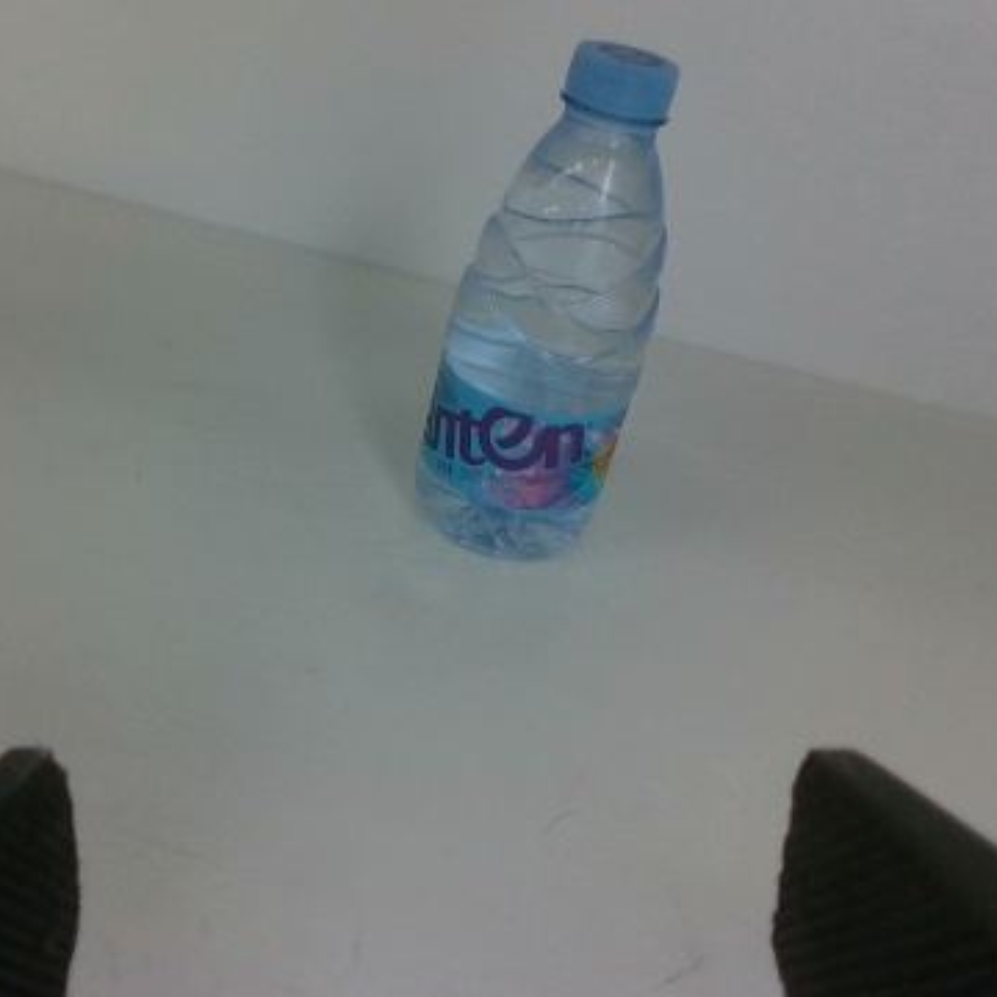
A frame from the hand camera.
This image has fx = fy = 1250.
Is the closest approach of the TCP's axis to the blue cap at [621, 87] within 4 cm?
no

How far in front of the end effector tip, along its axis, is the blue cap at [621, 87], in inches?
10.7 in

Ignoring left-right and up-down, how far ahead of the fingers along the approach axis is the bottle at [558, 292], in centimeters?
27.4 cm

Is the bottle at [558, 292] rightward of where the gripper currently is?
yes

